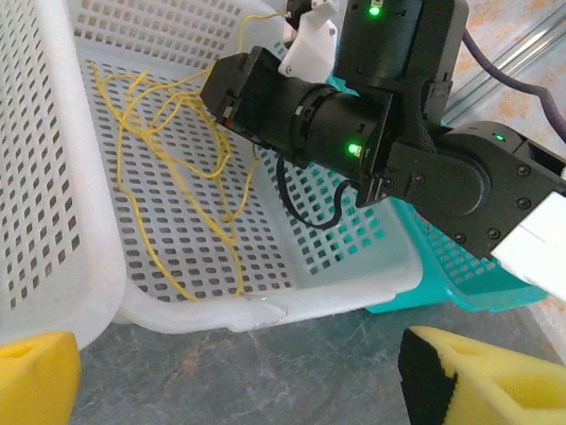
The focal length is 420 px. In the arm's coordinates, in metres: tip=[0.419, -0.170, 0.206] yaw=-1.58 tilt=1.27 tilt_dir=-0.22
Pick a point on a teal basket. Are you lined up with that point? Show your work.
Teal basket: pixel (434, 264)
Where the gripper would land if it went straight down: below the picture
Gap right in the picture ≈ 0.235 m
Gap up in the picture ≈ 0.148 m
Picture right, in the arm's axes = (cos(yaw), sin(yaw)) = (cos(-1.58), sin(-1.58)) = (-0.009, -1.000)
Picture up, in the arm's axes = (-sin(yaw), cos(yaw)) = (1.000, -0.009)
Move = gap right × picture right + gap up × picture up = 0.235 × (-0.009, -1.000) + 0.148 × (1.000, -0.009) = (0.146, -0.236) m
Goal = tip + move = (0.419, -0.170) + (0.146, -0.236) = (0.565, -0.406) m
Distance to move = √(0.146² + (-0.236)²) = 0.278 m
Lined up (within 0.02 m)? 0.278 ≥ 0.02, so no
